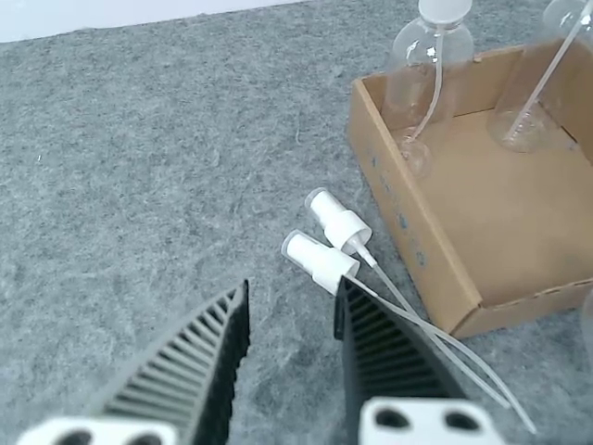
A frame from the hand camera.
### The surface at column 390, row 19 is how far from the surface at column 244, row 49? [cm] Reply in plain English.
Straight-line distance, the surface at column 244, row 49 to the surface at column 390, row 19: 13.4 centimetres.

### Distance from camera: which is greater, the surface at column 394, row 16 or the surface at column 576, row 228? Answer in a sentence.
Of the surface at column 394, row 16 and the surface at column 576, row 228, the one with the larger depth is the surface at column 394, row 16.

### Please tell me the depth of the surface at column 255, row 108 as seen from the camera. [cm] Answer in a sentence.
From the lens, the surface at column 255, row 108 is about 32.8 centimetres away.

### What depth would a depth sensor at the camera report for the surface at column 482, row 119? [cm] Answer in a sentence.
The estimated depth of the surface at column 482, row 119 from the camera is 31.3 centimetres.

